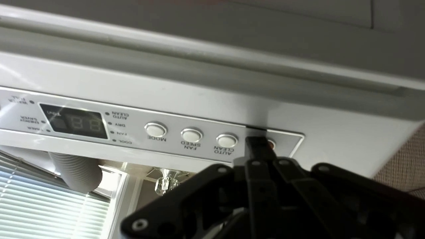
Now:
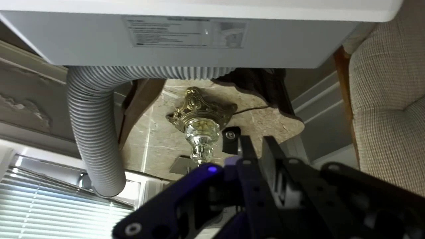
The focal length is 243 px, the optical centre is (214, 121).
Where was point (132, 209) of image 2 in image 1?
[107, 201]
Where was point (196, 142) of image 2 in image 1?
[165, 173]
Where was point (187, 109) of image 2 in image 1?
hidden
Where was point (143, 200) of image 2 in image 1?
[120, 193]
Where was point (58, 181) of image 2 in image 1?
[35, 166]
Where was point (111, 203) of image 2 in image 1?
[87, 194]
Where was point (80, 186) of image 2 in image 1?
[58, 174]
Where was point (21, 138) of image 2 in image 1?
hidden
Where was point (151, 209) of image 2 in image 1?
on the gripper
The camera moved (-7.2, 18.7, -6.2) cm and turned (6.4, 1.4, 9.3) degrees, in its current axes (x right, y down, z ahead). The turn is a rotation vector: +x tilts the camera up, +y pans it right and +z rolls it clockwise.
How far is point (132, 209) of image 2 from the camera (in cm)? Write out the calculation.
Match in image 1: (107, 201)
Lens distortion: small
Without the rotation = (107, 201) rotated by (-6.4, -1.4, -9.3) degrees = (112, 251)
Shift in y = 251 − 209 = 42 px
Pixels from centre = 251 − 121 = 130 px
Depth = (focal length × move down − pixels from centre × move ahead) ÷ shift = (243 × 18.7 − 130 × (-6.2)) ÷ 42 = (4544.1 − (-806)) ÷ 42 = 5350.1 ÷ 42 = 127.4 cm
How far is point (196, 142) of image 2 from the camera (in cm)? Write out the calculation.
Match in image 1: (165, 173)
Lens distortion: small
Without the rotation = (165, 173) rotated by (-6.4, -1.4, -9.3) degrees = (169, 211)
Shift in y = 211 − 142 = 69 px
Pixels from centre = 211 − 121 = 90 px
Depth = (focal length × move down − pixels from centre × move ahead) ÷ shift = (243 × 18.7 − 90 × (-6.2)) ÷ 69 = (4544.1 − (-558)) ÷ 69 = 5102.1 ÷ 69 = 73.9 cm
